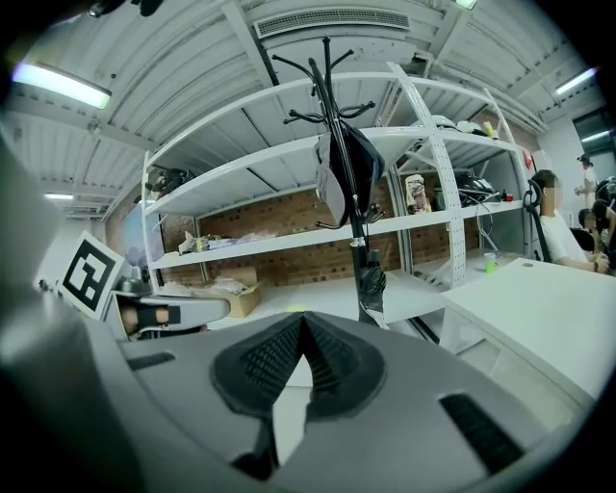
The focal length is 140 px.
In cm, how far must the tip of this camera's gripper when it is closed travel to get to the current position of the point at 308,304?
81.1

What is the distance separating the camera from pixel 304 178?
105.0 cm

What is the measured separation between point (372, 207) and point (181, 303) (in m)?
0.314

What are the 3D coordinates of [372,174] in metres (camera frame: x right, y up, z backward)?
(0.172, 0.184, -0.352)

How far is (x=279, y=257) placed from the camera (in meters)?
1.318

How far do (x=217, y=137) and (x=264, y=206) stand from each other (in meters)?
0.695

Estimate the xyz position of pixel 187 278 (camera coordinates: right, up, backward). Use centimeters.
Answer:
(-152.1, -44.8, -149.7)

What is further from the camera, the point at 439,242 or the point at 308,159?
the point at 439,242

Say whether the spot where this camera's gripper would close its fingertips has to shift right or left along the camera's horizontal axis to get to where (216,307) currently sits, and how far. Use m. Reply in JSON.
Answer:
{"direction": "left", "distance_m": 0.094}

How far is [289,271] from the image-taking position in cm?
131.3

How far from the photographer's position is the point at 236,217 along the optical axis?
4.400 feet

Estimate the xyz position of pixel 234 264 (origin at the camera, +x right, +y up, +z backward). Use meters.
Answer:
(-0.755, -0.217, -1.389)

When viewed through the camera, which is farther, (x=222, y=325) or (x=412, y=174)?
(x=412, y=174)

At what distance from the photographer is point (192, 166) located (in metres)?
1.052

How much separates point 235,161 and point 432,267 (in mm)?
1576

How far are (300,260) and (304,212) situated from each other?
0.429 m

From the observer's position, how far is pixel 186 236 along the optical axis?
3.201ft

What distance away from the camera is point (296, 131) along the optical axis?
100.7cm

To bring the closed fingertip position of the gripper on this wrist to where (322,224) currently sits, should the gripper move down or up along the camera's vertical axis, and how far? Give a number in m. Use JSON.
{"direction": "up", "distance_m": 0.113}

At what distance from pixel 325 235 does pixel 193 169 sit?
1.464m

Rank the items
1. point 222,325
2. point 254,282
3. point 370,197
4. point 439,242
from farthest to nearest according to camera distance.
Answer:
point 439,242 → point 254,282 → point 222,325 → point 370,197

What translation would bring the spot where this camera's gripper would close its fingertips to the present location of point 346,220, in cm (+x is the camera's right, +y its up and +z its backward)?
(11.2, 11.7, -28.6)

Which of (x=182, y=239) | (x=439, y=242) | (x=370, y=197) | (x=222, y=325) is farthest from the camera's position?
(x=182, y=239)

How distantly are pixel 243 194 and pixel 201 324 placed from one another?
45.60 inches

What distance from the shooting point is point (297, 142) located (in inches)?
22.60

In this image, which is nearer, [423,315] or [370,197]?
[370,197]

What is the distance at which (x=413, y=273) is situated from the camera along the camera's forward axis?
3.493 feet
